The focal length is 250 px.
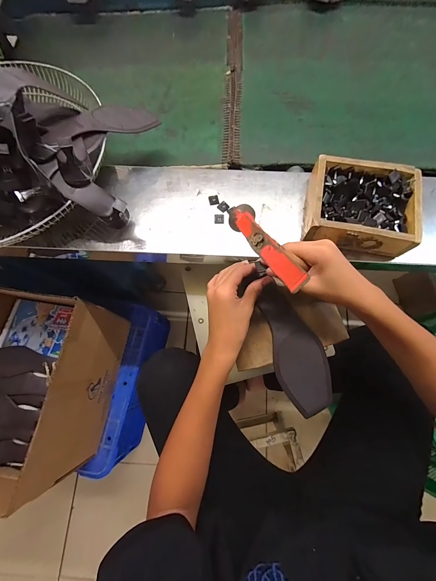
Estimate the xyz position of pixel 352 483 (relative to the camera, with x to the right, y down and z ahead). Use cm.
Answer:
(25.2, 36.2, 46.7)

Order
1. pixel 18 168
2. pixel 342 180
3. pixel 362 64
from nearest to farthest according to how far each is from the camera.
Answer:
pixel 18 168, pixel 342 180, pixel 362 64

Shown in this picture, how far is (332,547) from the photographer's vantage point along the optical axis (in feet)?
1.460

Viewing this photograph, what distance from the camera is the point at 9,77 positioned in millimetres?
375

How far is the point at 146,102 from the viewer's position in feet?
2.049

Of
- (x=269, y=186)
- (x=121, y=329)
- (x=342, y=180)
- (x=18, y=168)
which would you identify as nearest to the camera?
(x=18, y=168)

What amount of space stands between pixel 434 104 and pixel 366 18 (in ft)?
1.041

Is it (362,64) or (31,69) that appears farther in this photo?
(362,64)

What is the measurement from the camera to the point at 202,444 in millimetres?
352

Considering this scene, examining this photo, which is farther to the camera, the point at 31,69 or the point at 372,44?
the point at 372,44

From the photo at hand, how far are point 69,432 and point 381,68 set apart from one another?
122.0cm

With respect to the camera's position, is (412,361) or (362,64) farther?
(362,64)

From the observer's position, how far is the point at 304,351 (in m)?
0.389

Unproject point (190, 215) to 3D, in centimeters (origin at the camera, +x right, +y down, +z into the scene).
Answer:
(-5.4, -14.7, 49.2)

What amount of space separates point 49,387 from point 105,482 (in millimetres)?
821

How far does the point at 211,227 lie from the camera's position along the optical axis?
486 mm

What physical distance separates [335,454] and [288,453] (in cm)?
47.8

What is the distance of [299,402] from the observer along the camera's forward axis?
37.2 centimetres

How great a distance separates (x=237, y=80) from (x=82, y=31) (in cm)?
50.2

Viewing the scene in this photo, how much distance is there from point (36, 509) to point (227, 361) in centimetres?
156.1

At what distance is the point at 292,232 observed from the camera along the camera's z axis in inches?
18.96

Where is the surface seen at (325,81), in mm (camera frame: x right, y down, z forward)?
(264, -514, 612)

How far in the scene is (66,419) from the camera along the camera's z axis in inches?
23.73
